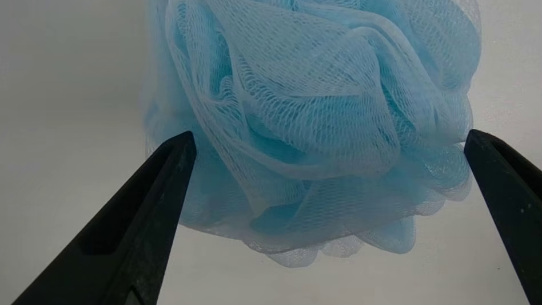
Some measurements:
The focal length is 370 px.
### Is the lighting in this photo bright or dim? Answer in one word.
Dim

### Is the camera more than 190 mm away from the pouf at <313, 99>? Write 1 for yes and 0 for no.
0

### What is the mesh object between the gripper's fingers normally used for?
It is normally used for lathering soap and scrubbing the body in the bath or shower.

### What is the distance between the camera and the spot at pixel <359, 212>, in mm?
Approximately 132 mm

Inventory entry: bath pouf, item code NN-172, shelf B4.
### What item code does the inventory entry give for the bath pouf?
The item code given for the bath pouf is NN-172.

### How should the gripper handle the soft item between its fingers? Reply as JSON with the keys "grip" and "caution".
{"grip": "close gently around the middle of the bundle", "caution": "avoid snagging or tearing the loose netting"}

